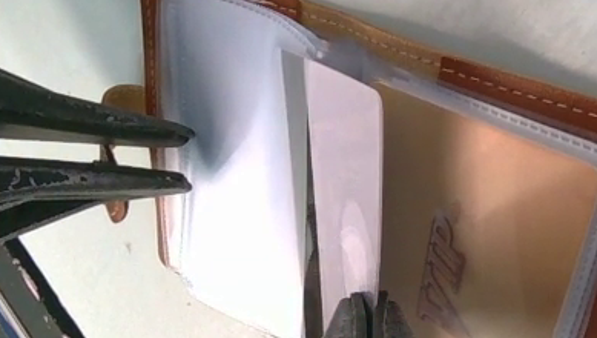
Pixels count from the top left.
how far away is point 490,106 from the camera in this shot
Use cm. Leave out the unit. 13.2
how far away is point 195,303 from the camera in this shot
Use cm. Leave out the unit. 24.1
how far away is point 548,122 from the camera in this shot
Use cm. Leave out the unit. 12.4
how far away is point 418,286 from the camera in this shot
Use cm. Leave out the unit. 15.5
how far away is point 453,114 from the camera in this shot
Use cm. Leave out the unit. 13.8
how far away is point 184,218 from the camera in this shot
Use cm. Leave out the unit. 20.9
